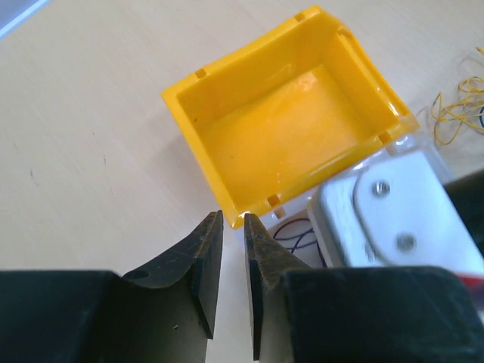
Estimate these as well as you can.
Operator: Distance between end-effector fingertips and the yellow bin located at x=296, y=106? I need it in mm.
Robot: approx 179 millimeters
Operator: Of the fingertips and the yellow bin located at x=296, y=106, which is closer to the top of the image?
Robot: the yellow bin located at x=296, y=106
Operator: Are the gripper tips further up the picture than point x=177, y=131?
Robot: no
